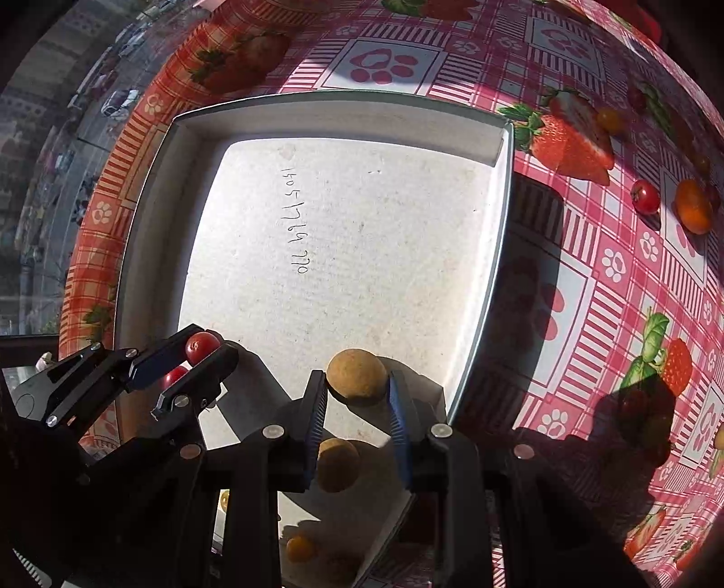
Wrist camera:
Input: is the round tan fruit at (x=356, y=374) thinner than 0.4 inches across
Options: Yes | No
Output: No
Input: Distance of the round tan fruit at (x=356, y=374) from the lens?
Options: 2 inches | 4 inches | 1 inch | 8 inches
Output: 4 inches
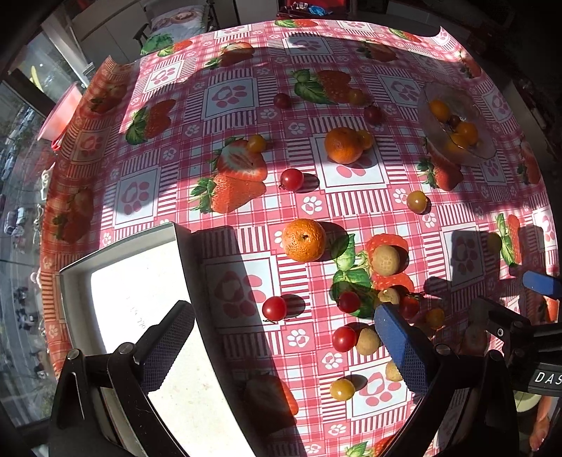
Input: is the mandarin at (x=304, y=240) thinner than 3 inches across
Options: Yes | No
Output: Yes
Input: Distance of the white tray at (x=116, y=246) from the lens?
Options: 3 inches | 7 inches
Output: 7 inches
